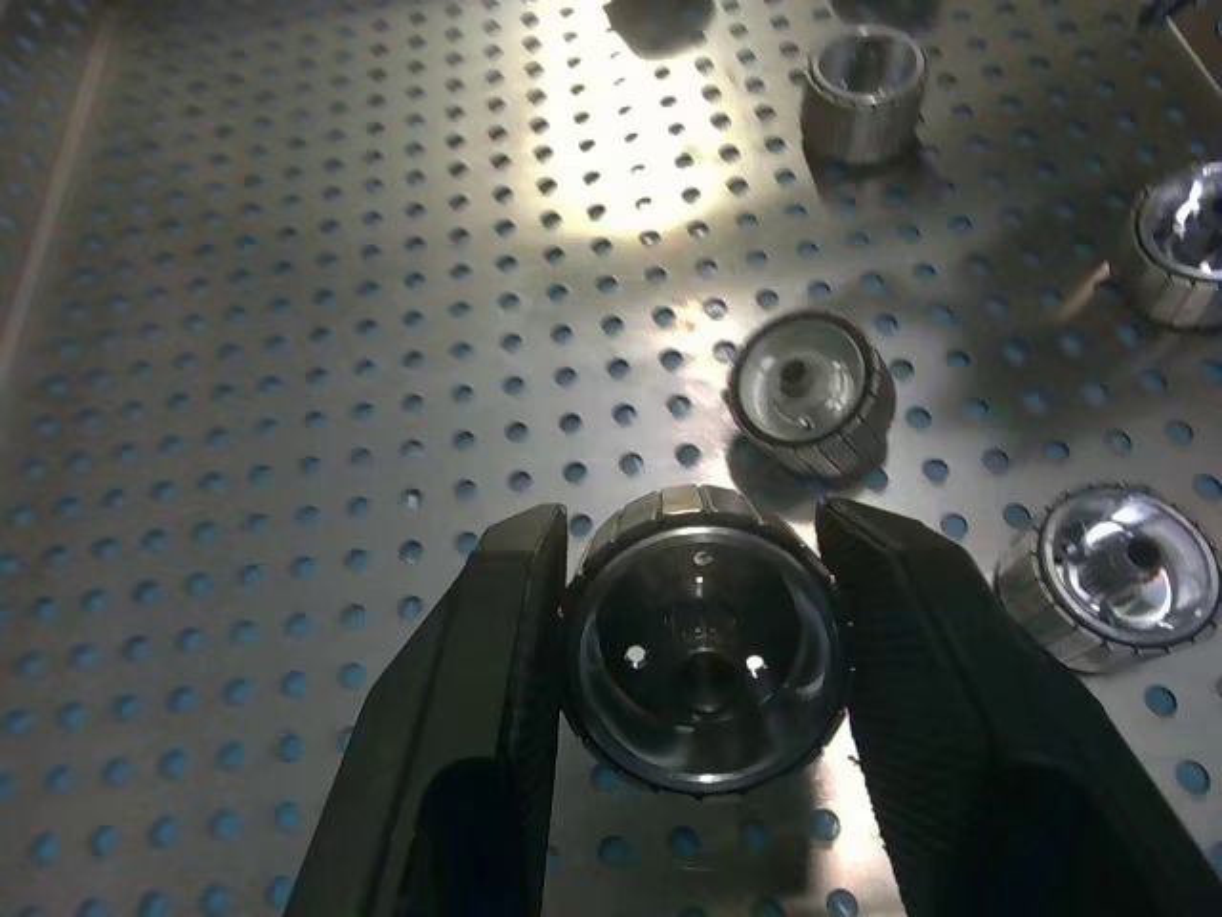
**Planning a pinch grasp on the roller: how wide is it in cm?**
3.3 cm

**What's the depth to the roller in cm?**
9.1 cm

